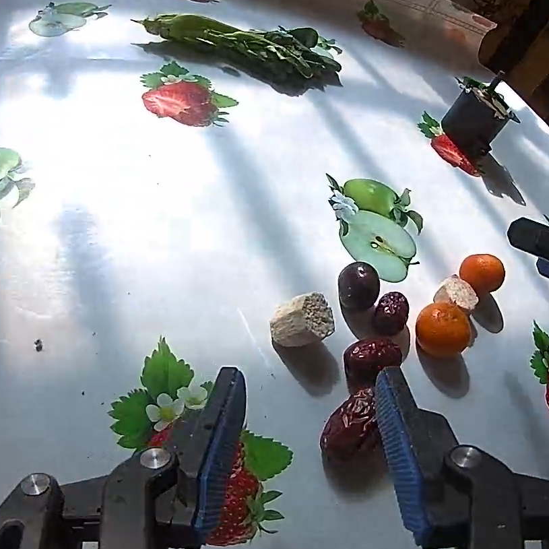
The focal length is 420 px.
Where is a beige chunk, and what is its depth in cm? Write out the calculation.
Pixel: (300, 321)
Opposite edges: (270, 328), (332, 312)
Span in pixels = sqrt((332 - 270)**2 + (328 - 312)**2) = 64 px
Real span ~ 3.1 cm
Depth = focal length * real span / span in pixels = 420 * 3.1 / 64 = 20.3 cm
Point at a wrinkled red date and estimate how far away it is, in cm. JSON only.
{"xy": [348, 434], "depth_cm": 16.9}
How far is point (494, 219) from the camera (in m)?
0.348
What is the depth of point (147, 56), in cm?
30.2
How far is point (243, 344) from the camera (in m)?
0.197
